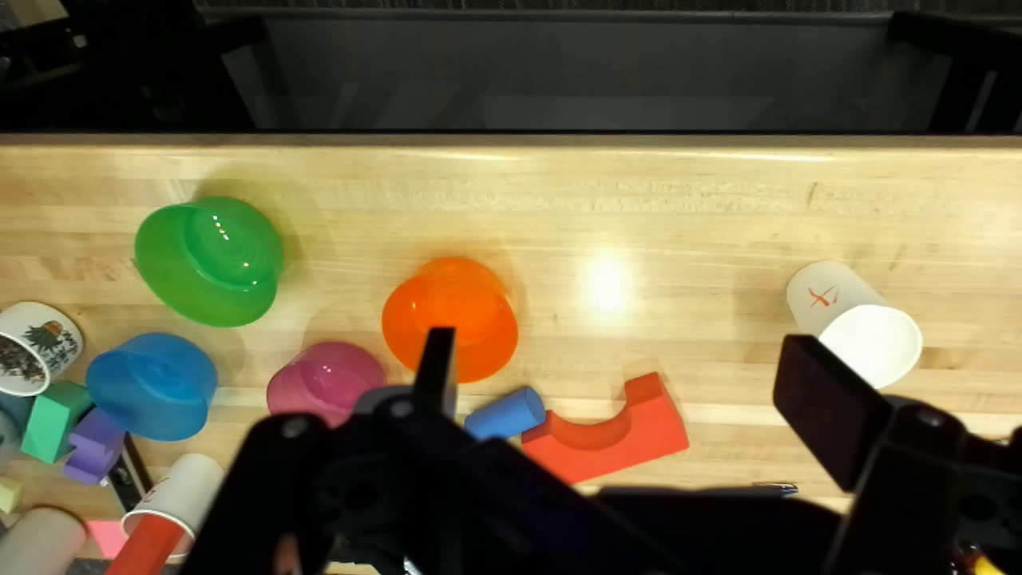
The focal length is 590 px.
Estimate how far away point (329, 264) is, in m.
0.529
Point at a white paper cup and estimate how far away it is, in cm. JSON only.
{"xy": [871, 334], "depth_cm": 42.6}
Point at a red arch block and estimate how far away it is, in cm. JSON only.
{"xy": [580, 452], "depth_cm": 58.2}
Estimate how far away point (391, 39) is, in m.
1.345
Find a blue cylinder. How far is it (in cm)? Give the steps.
Pixel: (516, 412)
Edges: (496, 400), (513, 435)
Size in the image = √((513 - 496)² + (435 - 400)²) = 39 px
True size ≈ 3.8 cm
Distance from the camera = focal length × true size / size in the image = 590 × 3.8 / 39 = 57.5 cm
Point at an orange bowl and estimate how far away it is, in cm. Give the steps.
Pixel: (452, 296)
Edges: (413, 276), (492, 373)
Size in the image = √((492 - 413)² + (373 - 276)²) = 125 px
True size ≈ 11.0 cm
Distance from the camera = focal length × true size / size in the image = 590 × 11.0 / 125 = 51.9 cm
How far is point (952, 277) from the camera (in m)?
0.497
